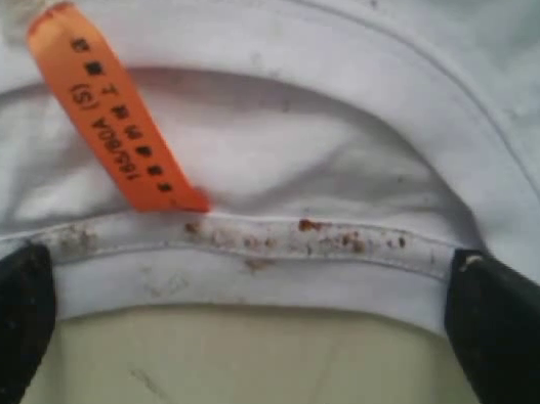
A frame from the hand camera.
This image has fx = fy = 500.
(1) Determine how far the end effector tips are from the tag @ <112, 113>. I need it in inches.
Solution: 2.1 inches
(2) Guess how far the ribbed collar @ <260, 271> is from the lens. I need it in inches.
Solution: 4.8 inches
